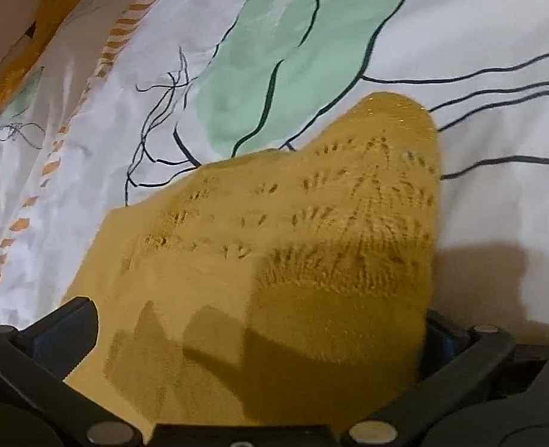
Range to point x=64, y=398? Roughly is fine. Close to 64 millimetres.
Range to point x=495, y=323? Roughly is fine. Close to 108 millimetres.
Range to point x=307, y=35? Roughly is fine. Close to 269 millimetres.
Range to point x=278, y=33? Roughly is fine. Close to 307 millimetres.
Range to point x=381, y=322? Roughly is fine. Close to 100 millimetres.
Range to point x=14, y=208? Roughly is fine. Close to 582 millimetres.
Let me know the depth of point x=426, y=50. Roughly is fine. Around 178 millimetres.
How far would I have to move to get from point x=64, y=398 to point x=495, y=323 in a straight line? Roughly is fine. My estimate is 103 millimetres.
